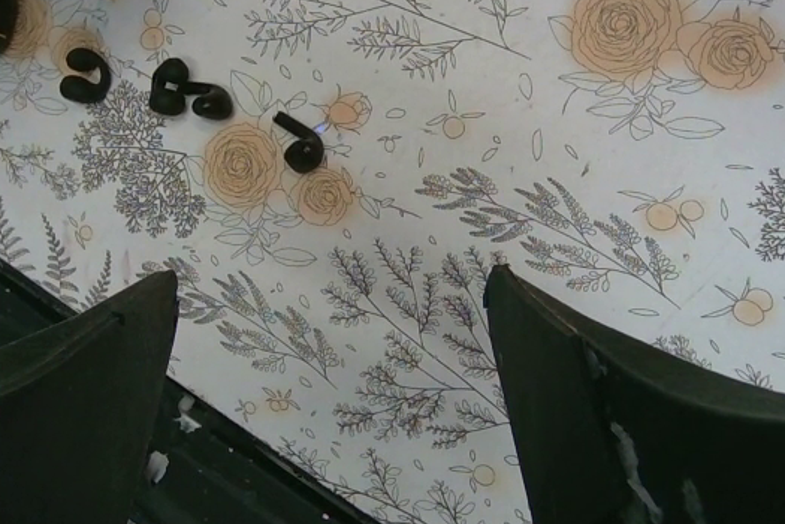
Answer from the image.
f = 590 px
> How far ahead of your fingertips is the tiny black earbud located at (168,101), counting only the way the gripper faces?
5.1 inches from the fingertips.
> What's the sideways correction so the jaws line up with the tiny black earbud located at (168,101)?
My estimate is 3.0 inches left.
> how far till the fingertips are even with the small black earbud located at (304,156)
About 4.0 inches, forward only.
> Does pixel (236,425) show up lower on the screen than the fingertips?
Yes.
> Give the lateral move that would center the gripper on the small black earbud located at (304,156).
0.5 inches left, more or less.
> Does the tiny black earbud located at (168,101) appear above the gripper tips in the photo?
Yes.
